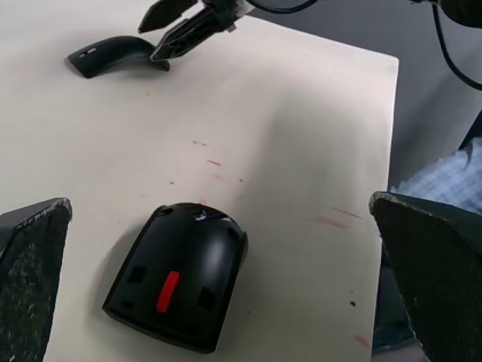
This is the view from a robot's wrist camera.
- In the real world, how wide is the mouse @ (x=170, y=292)?
[a] 0.2 inches
[b] 0.5 inches
[c] 1.0 inches
[d] 2.2 inches
- d
- Please tell me the depth of the mouse @ (x=170, y=292) as seen from the camera.
[a] 8.5 inches
[b] 4.6 inches
- a
